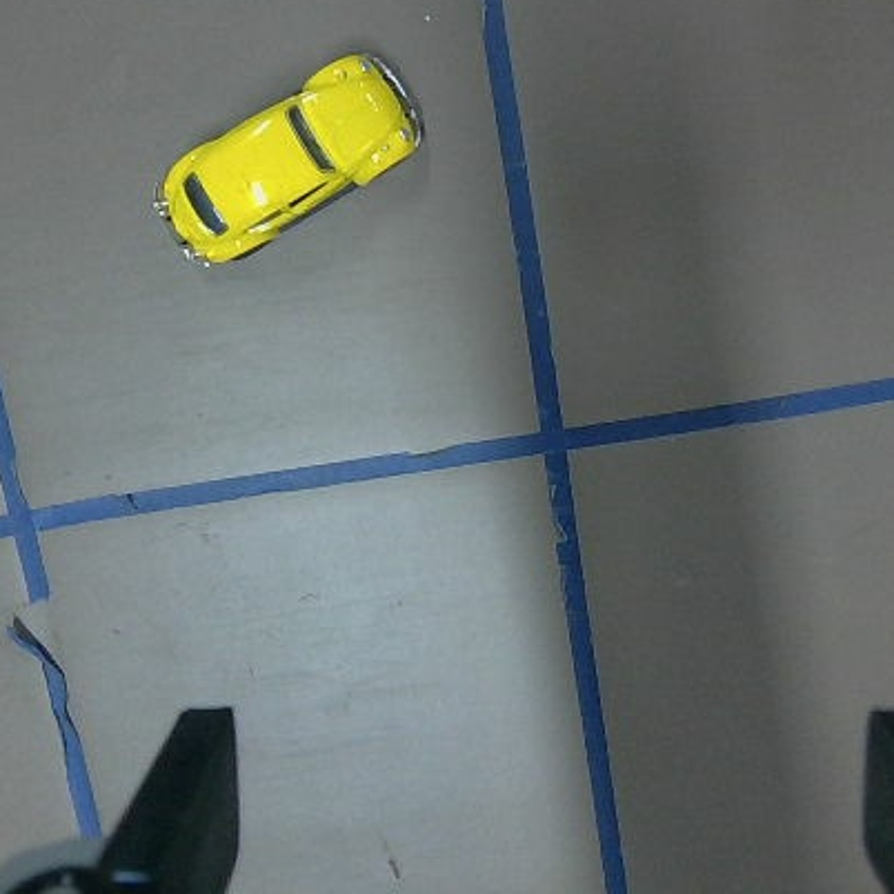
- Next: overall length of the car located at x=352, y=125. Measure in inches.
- approx. 4.4 in
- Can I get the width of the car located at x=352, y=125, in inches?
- approx. 1.7 in
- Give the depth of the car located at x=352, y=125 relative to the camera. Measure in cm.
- approx. 41.0 cm
